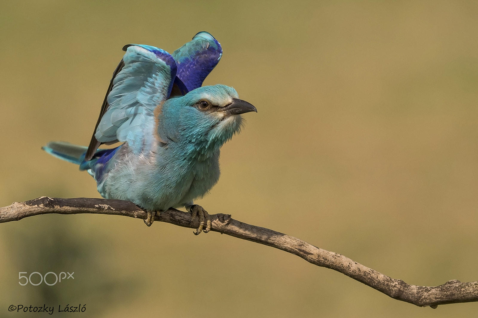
The range from the camera to the european roller at (x=160, y=129) is 0.677m.
